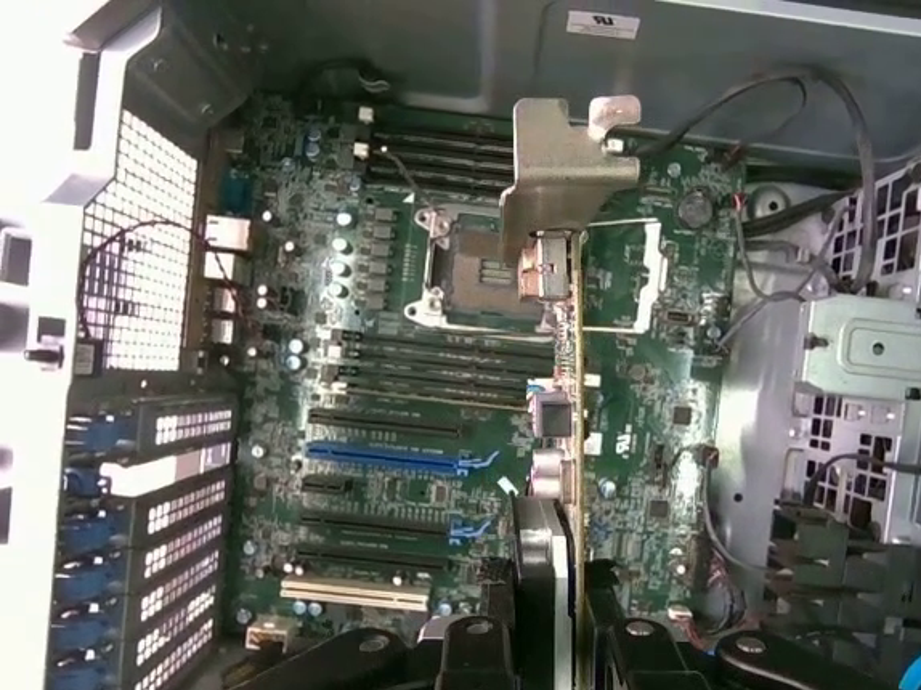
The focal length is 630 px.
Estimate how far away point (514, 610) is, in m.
0.123
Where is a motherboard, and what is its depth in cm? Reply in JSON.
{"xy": [397, 360], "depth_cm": 37.5}
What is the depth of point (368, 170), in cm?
36.9
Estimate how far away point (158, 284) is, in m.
0.307
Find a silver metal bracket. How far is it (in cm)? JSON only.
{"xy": [868, 349], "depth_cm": 30.6}
